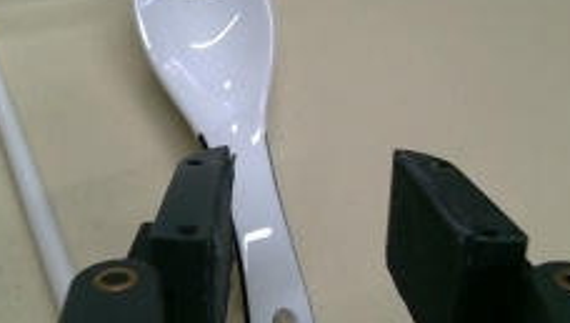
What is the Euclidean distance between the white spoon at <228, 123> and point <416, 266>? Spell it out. Eight centimetres.
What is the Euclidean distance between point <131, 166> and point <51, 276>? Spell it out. Four centimetres.
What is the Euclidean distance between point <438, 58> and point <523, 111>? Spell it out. Four centimetres.
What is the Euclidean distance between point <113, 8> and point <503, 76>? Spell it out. Fifteen centimetres.
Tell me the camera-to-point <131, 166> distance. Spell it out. Fourteen centimetres.
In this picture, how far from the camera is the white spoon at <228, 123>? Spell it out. Fifteen centimetres.
